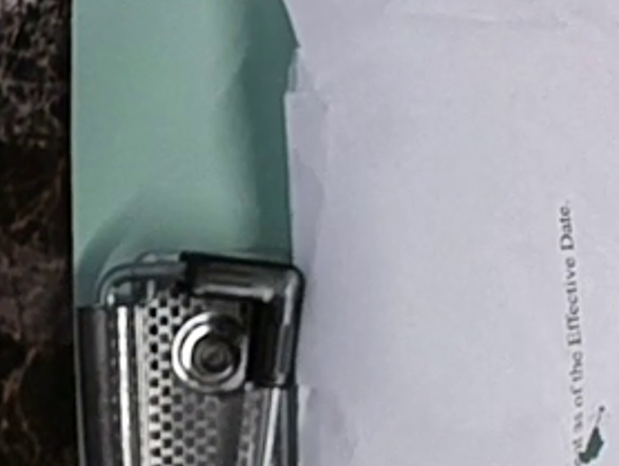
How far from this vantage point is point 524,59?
12.7 centimetres

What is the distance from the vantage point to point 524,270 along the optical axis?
4.74 inches

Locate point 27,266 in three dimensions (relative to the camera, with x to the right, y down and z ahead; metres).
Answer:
(-0.036, 0.004, 0.094)

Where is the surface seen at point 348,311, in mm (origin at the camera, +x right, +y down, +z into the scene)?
(6, 11, 107)

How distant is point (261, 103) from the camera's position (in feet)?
0.35

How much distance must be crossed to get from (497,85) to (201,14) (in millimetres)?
51

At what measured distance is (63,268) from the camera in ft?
0.32

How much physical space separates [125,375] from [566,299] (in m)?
0.07

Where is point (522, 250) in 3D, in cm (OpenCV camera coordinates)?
(3.4, 0.3, 12.1)

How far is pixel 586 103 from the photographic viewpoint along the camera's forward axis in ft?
0.43

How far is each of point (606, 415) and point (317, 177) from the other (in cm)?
6.7

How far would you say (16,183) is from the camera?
9.4 cm

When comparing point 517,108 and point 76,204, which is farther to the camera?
point 517,108

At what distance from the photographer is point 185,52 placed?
0.10 metres

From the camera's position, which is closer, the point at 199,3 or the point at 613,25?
the point at 199,3

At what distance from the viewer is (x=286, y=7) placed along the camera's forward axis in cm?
10.8

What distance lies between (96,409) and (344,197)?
45 mm

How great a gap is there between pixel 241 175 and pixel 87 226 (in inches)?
0.88

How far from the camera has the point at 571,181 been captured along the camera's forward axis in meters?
0.13
